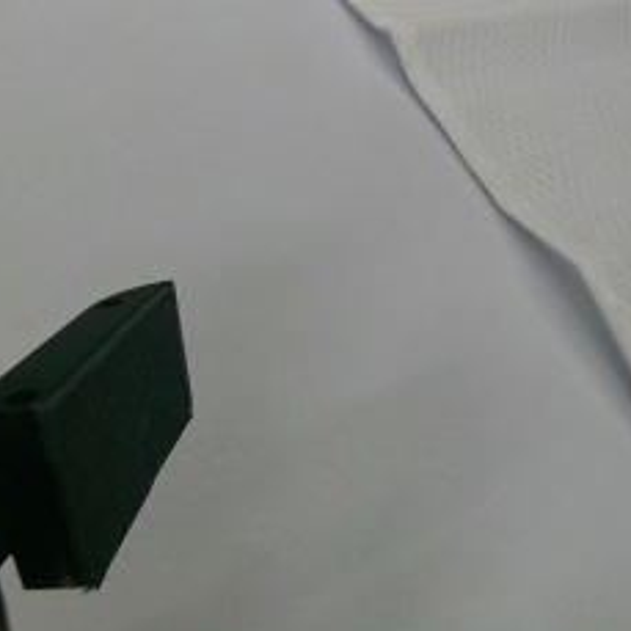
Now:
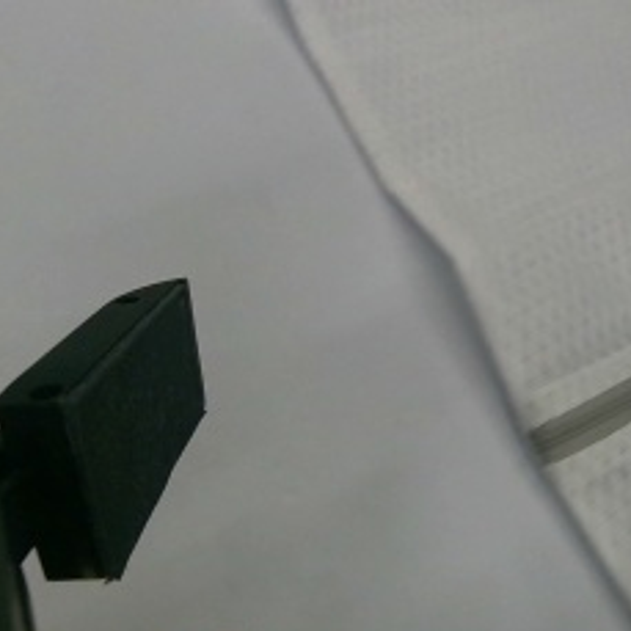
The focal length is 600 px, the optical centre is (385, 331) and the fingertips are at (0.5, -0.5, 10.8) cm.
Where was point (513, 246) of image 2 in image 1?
[630, 256]
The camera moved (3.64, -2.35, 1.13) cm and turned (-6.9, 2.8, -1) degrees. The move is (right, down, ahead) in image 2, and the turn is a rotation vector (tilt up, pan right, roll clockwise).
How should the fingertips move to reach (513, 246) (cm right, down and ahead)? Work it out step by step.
In image 1: (630, 256)
Lens distortion: small
With the camera's turn undone = (630, 256) rotated by (6.9, -2.8, 1) degrees = (603, 187)
Disparity in x = 603 - 513 = 90 px
Pixels from centre = 603 - 385 = 218 px
Depth = (focal length * move right - pixels from centre * move ahead) / disparity = (600 * 3.64 - 218 * 1.13) / 90 = (2184 - 246.34) / 90 = 1937.66 / 90 = 21.5 cm
Right of the camera = (x - centre x) * depth / focal length = (513 - 385) * 21.5 / 600 = 4.6 cm
Down from the camera = (y - centre y) * depth / focal length = (246 - 331) * 21.5 / 600 = -3.0 cm
Offset = (right, down, depth) - fingertips = (4.6, -3.0, 21.5) - (0.5, -0.5, 10.8) = (4.1, -2.5, 10.7) cm
Between the fingers? no
